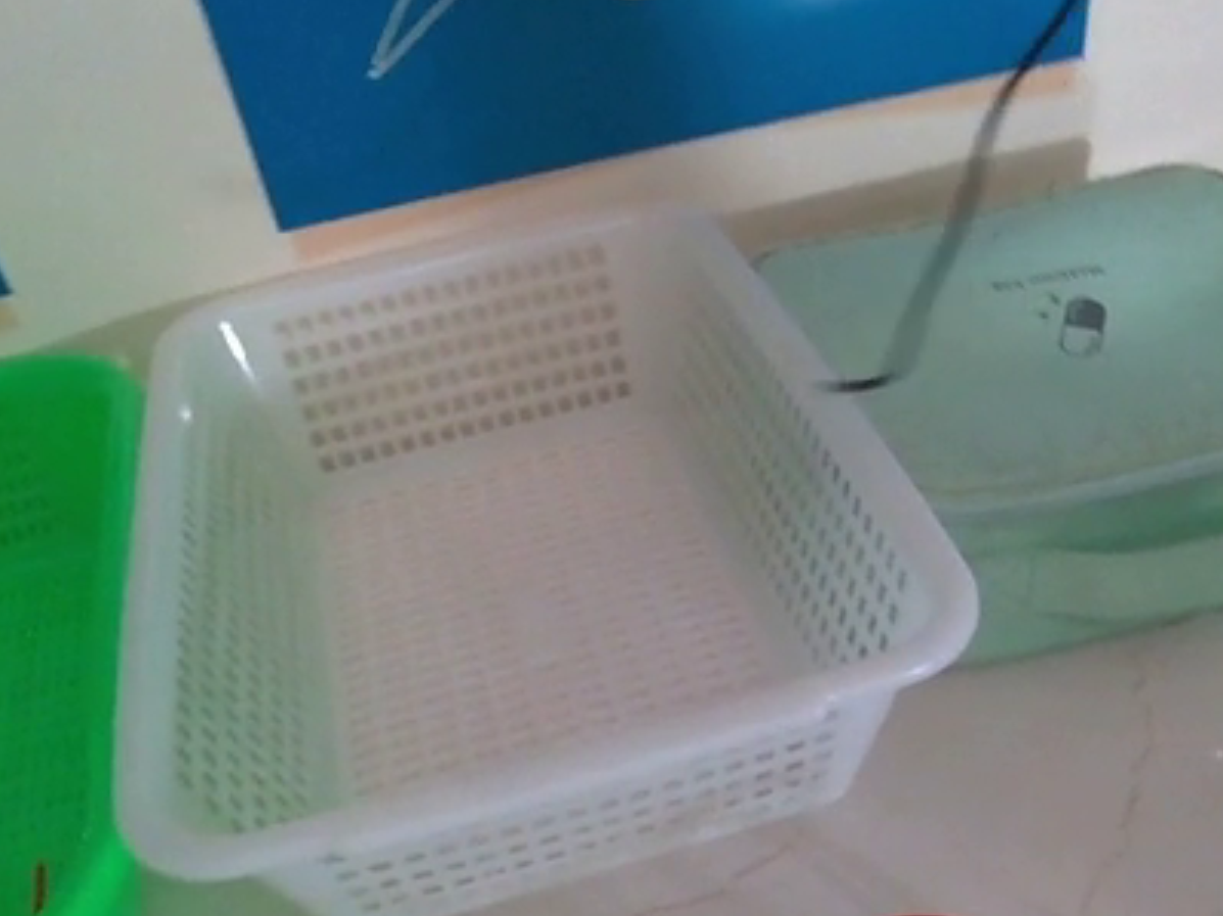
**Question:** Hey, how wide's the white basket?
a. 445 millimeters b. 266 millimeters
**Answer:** b

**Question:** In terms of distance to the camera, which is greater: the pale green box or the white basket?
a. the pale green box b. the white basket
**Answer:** b

